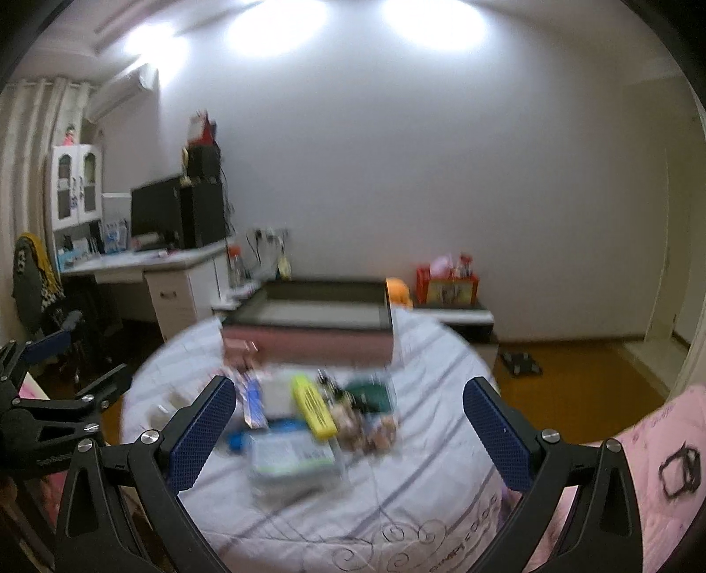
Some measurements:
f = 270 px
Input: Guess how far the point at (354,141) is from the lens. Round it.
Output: 51 in
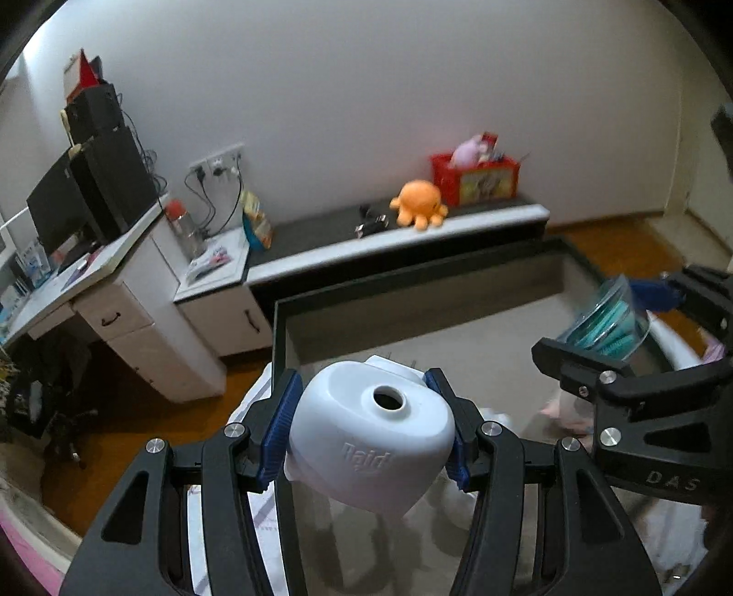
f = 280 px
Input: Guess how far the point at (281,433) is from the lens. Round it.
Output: 3 in
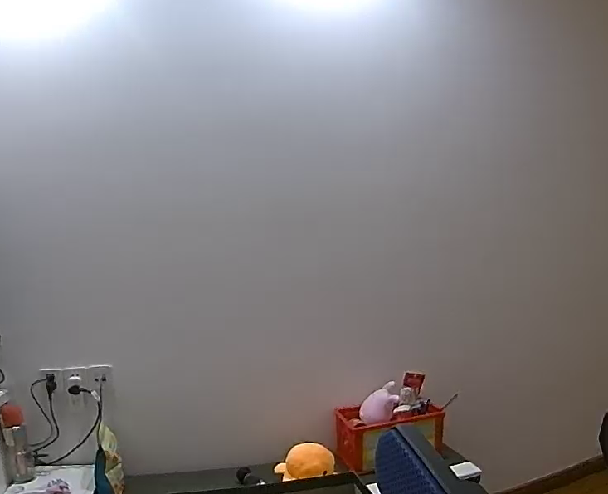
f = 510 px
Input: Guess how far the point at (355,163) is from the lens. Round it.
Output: 68 in
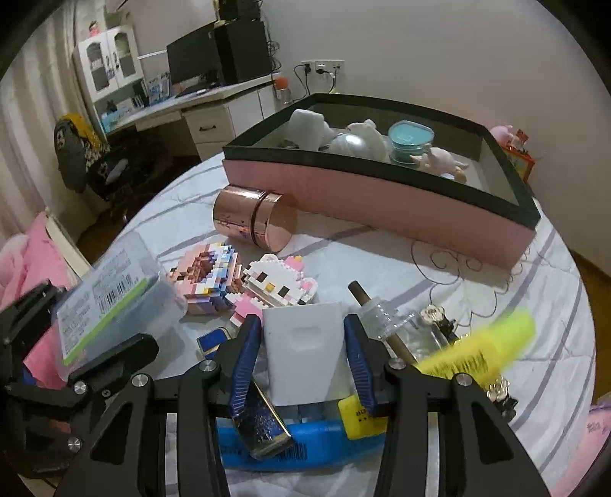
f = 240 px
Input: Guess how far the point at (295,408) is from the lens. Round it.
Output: 4 in
